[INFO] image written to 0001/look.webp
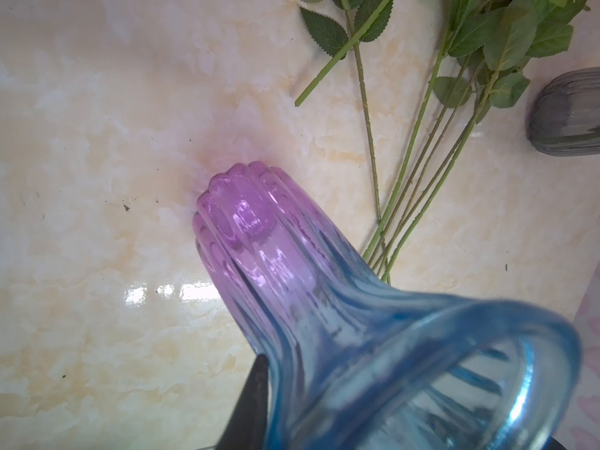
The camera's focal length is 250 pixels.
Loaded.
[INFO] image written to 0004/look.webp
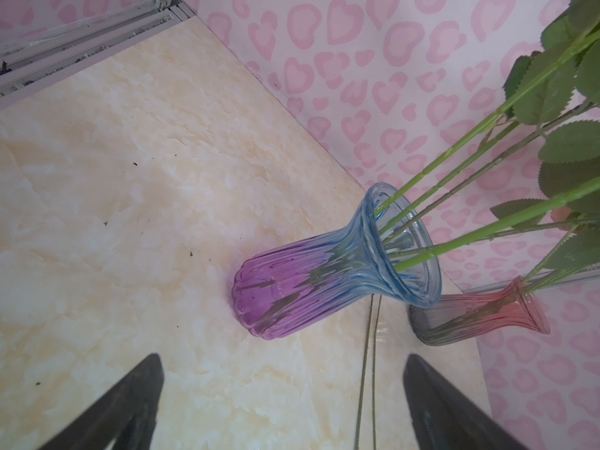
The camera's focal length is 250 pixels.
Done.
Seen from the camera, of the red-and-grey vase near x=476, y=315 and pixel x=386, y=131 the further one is pixel x=386, y=131.
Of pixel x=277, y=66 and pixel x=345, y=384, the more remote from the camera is pixel x=277, y=66.
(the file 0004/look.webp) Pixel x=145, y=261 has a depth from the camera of 0.271 m.
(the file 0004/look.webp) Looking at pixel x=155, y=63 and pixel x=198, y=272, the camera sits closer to pixel x=198, y=272.
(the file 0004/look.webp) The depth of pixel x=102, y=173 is 0.273 m.
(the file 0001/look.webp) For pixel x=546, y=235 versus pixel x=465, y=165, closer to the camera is pixel x=465, y=165.
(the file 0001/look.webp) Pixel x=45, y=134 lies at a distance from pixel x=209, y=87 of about 0.131 m.
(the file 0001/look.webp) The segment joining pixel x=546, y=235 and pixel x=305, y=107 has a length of 0.503 m.
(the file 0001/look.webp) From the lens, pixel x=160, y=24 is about 0.191 m away.
